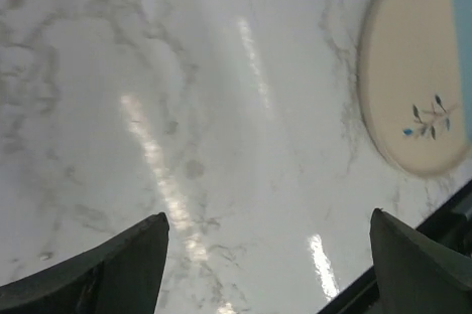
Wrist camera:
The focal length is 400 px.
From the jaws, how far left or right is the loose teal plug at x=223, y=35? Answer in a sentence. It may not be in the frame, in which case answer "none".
none
